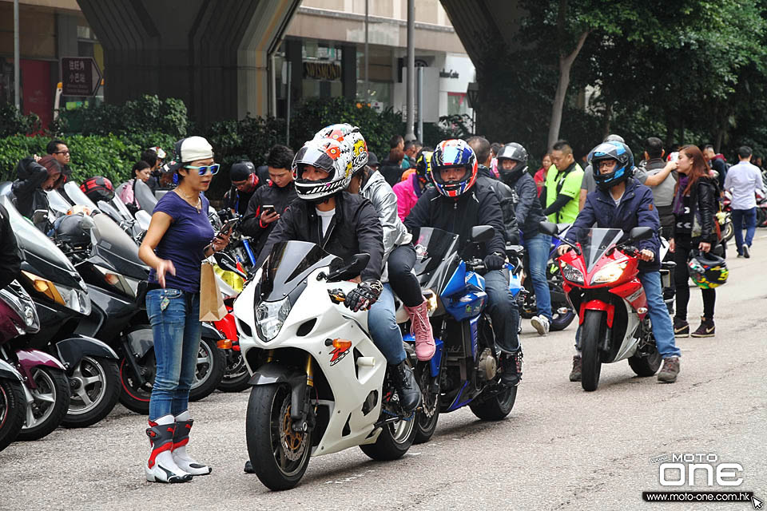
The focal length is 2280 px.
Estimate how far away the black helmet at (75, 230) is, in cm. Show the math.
Edges: (52, 229), (92, 229)
Real size ≈ 29.4 cm
Apparent size = 92 − 52 = 40 px
Distance = focal length × real size / apparent size = 2280 × 29.4 / 40 = 1675.8 cm
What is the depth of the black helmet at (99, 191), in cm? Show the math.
Edges: (80, 188), (114, 188)
Real size ≈ 35.0 cm
Apparent size = 114 − 80 = 34 px
Distance = focal length × real size / apparent size = 2280 × 35.0 / 34 = 2347.1 cm
